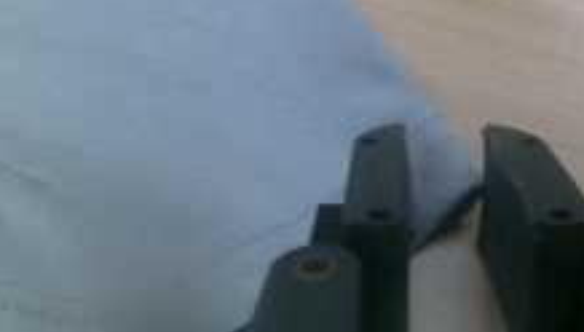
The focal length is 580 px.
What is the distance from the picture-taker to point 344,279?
2.59 inches

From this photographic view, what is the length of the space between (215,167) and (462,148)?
0.044 meters

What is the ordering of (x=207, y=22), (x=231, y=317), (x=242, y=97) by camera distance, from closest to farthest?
(x=231, y=317) < (x=242, y=97) < (x=207, y=22)

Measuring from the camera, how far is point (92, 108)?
119mm

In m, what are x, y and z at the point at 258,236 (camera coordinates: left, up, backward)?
(0.005, -0.012, -0.098)

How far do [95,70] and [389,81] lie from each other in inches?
2.43

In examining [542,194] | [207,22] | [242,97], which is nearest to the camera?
[542,194]

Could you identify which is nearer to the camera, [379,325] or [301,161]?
[379,325]

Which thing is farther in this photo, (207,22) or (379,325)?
(207,22)

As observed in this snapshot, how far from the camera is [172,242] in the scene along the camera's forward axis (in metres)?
0.100

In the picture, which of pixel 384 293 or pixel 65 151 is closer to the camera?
pixel 384 293

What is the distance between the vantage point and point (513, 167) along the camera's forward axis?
0.078 m

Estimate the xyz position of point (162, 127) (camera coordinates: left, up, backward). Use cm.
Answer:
(2.4, 0.7, -11.4)

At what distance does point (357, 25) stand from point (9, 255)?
0.085m

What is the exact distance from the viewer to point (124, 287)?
9.8 cm

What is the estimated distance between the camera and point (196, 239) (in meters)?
0.100

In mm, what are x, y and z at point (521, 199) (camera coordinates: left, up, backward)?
(-29, -4, -71)

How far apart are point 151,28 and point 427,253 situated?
8.6 cm

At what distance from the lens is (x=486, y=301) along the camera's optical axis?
0.341 feet

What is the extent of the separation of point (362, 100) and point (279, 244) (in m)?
0.036

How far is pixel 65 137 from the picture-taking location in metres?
0.115

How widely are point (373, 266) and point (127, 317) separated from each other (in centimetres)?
4.3

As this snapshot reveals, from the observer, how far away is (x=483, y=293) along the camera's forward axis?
105 millimetres
